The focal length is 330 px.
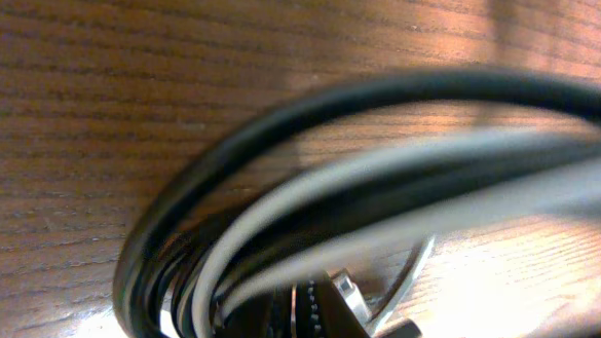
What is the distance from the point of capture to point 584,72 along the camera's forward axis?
12.7 centimetres

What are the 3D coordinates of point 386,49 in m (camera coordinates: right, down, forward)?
(0.021, -0.029, 0.082)

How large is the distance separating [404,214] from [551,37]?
7.7cm

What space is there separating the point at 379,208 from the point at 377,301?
52 mm

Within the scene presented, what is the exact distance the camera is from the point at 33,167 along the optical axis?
5.7cm

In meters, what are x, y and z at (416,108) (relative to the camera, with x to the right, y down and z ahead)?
(0.032, -0.017, 0.093)

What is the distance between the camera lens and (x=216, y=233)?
8.1cm

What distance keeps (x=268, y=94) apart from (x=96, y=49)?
0.033 meters

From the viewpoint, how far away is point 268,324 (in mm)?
67

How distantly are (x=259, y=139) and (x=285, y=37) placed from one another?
0.023 metres

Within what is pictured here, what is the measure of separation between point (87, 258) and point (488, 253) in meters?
0.157

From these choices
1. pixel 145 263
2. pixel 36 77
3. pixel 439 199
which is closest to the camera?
pixel 36 77

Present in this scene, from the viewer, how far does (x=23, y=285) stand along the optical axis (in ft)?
0.212

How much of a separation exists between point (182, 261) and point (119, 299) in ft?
0.052

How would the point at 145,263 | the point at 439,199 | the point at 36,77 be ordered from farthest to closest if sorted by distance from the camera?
the point at 439,199 → the point at 145,263 → the point at 36,77

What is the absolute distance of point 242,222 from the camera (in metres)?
0.082

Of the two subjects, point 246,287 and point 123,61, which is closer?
point 123,61

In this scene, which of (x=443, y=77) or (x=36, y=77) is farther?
(x=443, y=77)

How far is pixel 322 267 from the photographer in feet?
0.328

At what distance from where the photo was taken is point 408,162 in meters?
0.092

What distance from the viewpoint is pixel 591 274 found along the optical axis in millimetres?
242

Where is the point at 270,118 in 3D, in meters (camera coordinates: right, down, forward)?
(-0.007, -0.011, 0.075)

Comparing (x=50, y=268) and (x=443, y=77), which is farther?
(x=443, y=77)
